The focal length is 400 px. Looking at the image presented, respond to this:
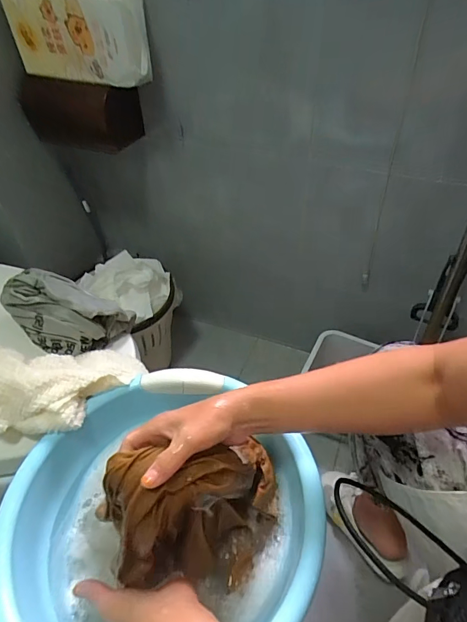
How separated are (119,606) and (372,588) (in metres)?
0.578

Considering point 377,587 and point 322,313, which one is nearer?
point 377,587

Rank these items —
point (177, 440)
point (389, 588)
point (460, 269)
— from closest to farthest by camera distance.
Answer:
1. point (177, 440)
2. point (460, 269)
3. point (389, 588)

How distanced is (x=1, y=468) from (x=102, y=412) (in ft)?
0.457

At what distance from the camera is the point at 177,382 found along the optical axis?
559 mm

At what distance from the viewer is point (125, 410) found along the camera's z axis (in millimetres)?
567

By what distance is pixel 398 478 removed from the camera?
1.675 ft

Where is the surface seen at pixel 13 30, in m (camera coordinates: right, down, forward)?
(-0.397, -0.509, 0.743)

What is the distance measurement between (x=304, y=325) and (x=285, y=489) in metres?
0.833

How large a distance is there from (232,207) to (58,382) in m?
0.698

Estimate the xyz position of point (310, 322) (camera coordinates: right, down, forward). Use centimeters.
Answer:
(25.2, 3.7, 130.7)

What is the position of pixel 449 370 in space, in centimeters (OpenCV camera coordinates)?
(19.9, 5.4, 36.6)

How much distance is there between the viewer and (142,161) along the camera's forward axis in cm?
96.0

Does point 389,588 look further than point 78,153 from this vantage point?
No

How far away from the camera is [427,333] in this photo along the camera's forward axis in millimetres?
803

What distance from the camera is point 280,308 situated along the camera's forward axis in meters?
1.306

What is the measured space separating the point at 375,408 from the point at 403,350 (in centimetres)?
6.6

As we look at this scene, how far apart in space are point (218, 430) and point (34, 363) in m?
0.301

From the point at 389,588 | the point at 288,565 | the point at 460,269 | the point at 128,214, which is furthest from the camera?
the point at 128,214

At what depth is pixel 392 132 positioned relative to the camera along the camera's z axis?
3.576 feet

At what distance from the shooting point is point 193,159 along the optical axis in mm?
977

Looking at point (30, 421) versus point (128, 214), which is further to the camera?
point (128, 214)

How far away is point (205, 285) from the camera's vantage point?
126.3 centimetres
